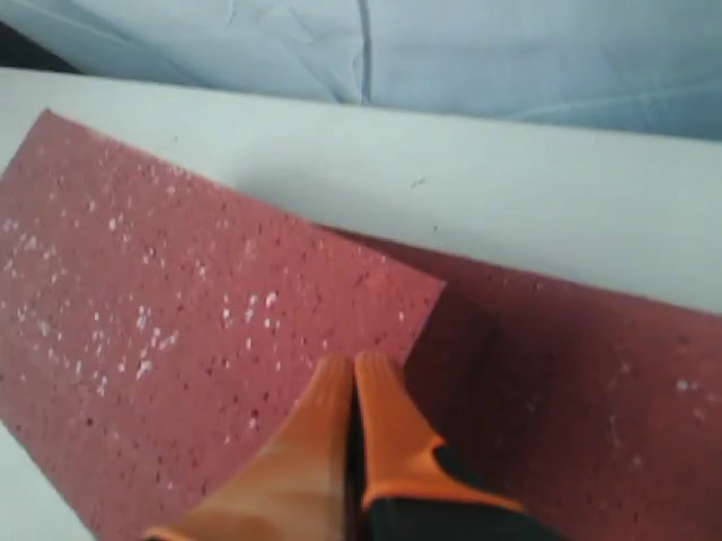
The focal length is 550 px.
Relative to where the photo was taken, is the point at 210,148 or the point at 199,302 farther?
the point at 210,148

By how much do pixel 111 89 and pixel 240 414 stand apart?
1.176 feet

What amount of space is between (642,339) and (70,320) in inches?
7.73

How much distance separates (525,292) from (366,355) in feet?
0.299

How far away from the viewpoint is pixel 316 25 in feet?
1.082

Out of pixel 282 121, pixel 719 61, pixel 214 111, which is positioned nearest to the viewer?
pixel 719 61

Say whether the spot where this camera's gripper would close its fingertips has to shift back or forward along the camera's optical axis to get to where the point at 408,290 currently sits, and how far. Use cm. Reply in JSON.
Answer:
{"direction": "forward", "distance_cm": 2.8}

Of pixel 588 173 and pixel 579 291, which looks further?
pixel 588 173

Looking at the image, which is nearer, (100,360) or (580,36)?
(100,360)

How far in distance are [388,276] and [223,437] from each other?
0.066 meters

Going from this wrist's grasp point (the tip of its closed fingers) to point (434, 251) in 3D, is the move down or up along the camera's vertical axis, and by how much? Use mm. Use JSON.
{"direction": "up", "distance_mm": 30}

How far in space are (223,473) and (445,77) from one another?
24.1 cm

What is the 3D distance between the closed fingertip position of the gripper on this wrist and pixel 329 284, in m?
0.047

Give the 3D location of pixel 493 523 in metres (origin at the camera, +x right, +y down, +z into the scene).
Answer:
(0.015, 0.031, 0.062)

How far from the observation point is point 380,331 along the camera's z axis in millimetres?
148

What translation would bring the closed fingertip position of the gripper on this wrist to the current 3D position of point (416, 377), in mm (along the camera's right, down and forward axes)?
(16, 3, 30)

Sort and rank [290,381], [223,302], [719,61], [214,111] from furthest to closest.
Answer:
1. [214,111]
2. [719,61]
3. [223,302]
4. [290,381]

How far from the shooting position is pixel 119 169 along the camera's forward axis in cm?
22.7

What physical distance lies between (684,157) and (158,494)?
0.725 feet

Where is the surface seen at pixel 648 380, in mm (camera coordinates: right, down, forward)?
(83, 38, 161)

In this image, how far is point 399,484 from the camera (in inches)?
2.79

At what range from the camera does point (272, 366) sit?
0.160 m

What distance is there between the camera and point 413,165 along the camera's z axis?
27.6 centimetres

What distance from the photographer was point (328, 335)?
0.509ft

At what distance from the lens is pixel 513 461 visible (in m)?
0.170

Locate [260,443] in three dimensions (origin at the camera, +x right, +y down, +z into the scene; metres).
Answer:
(-0.027, 0.054, 0.154)

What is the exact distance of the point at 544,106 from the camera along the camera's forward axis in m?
0.295
